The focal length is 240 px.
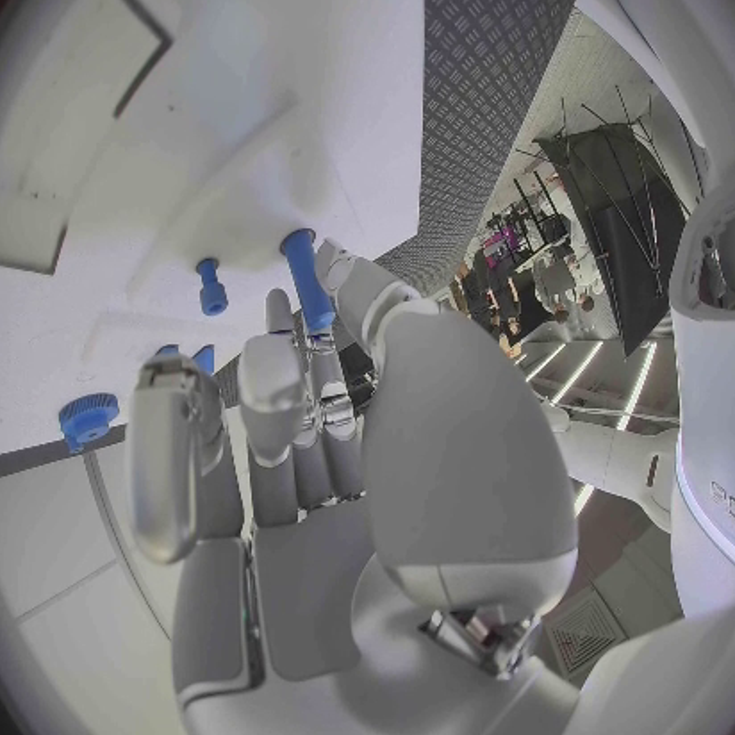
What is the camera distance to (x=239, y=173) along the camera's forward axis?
0.072 metres

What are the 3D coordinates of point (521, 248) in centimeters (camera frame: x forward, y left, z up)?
(225.2, -174.8, 107.1)

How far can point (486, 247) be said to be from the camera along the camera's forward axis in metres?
2.224

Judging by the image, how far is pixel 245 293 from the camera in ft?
0.479

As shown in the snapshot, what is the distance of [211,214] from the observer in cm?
7.9

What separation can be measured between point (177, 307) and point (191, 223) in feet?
0.187

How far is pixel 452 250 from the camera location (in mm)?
323

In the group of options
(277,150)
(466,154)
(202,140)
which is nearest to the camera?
(202,140)

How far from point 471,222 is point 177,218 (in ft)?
0.957

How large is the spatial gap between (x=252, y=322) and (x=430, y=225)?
0.600ft

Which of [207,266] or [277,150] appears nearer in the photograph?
[277,150]

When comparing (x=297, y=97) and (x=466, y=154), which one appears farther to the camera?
(x=466, y=154)

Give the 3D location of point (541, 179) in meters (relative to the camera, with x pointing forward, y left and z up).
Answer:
(1.731, -1.746, 1.511)

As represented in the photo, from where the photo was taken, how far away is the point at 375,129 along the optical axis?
8.6cm

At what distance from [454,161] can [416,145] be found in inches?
1.89

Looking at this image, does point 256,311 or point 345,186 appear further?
point 256,311

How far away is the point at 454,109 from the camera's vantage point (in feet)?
0.305

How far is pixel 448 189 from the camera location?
16.8cm

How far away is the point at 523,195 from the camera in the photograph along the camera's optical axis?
1890mm

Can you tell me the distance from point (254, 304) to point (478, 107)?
0.597 feet

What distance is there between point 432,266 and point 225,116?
0.340m

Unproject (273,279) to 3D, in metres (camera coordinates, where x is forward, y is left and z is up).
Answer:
(0.151, 0.063, 0.047)

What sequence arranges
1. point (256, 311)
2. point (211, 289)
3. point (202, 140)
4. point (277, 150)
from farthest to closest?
1. point (256, 311)
2. point (211, 289)
3. point (277, 150)
4. point (202, 140)
